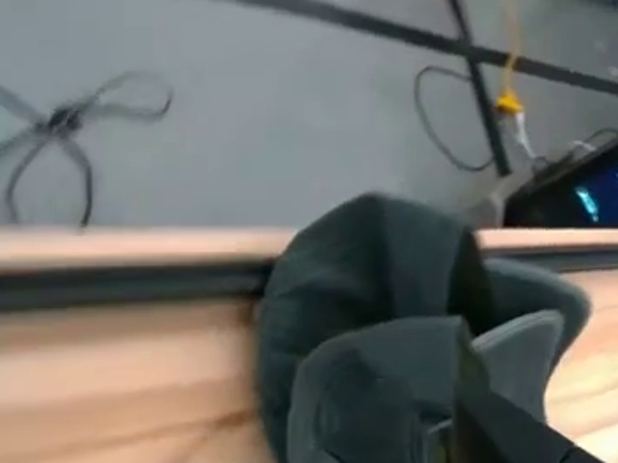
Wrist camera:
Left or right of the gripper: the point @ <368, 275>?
Left.

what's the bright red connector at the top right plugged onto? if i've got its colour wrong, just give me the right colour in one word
yellow

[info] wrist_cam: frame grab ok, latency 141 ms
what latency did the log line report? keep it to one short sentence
the log reported a latency of 141 ms.

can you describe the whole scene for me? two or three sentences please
a dark grey, soft-looking folded item sits in front of a pale wooden surface with a black strip running across it. behind that is a grey area with a bundled dark cable on the left and more cords on the right. part of a dark device with a glowing blue spot shows at the right edge, and the picture is a bit blurry.

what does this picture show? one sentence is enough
a blurry close view of a dark grey fabric-like item against light wood, with cables on a grey surface behind it.

